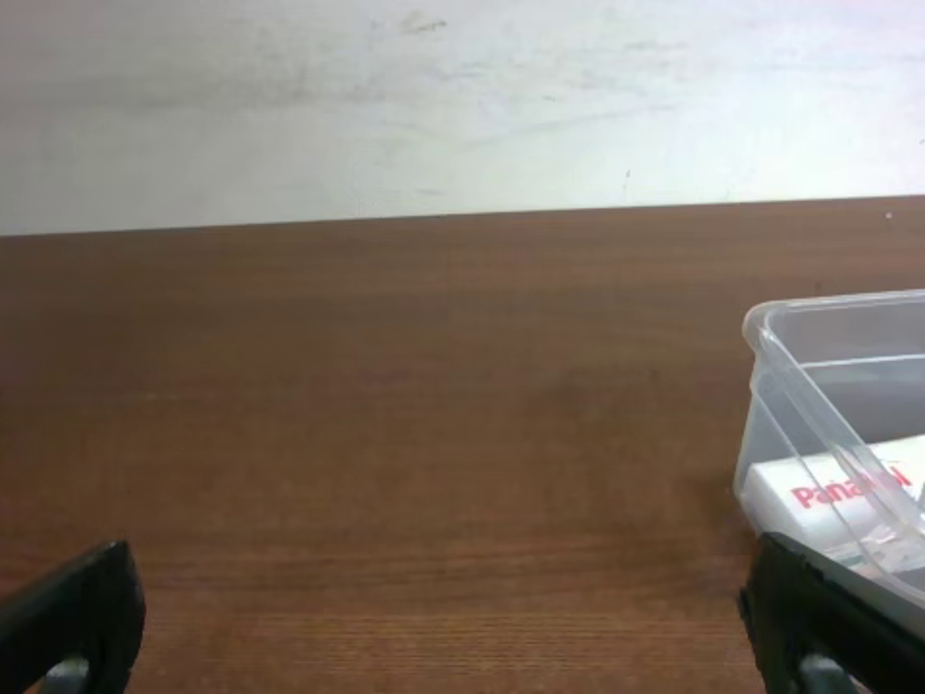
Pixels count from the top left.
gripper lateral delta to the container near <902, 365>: Right by 21.4 centimeters.
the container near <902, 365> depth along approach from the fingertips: 18.8 centimeters.
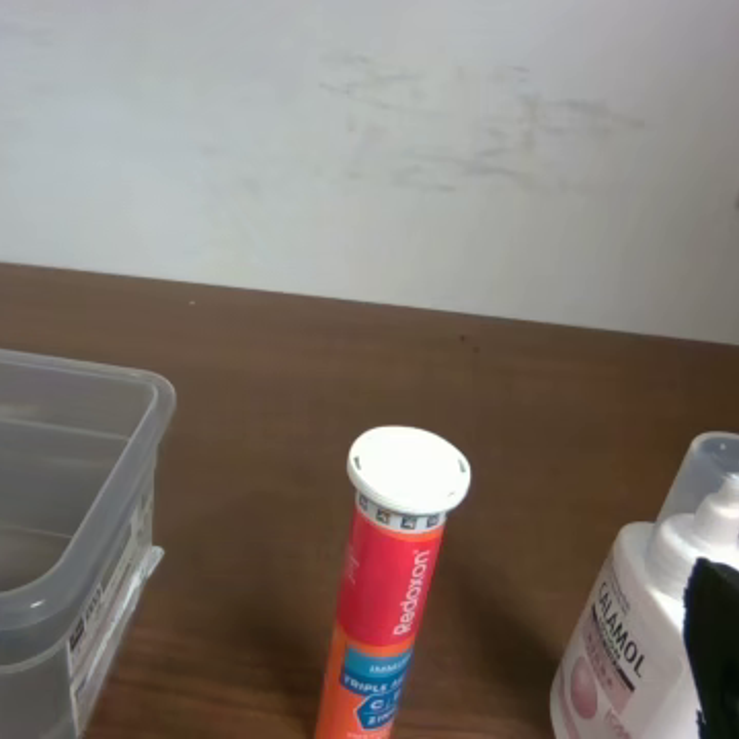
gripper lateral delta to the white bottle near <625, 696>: Right by 10.3 centimeters.
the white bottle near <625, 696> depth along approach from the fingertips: 8.2 centimeters.
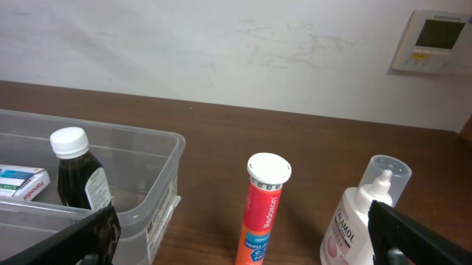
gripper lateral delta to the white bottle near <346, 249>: Right by 10.3 centimeters.
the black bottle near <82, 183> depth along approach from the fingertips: 12.8 centimeters.
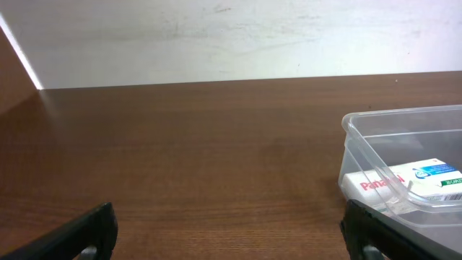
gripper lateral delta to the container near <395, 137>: Right by 20.6 centimeters.
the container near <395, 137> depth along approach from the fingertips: 18.8 centimeters.
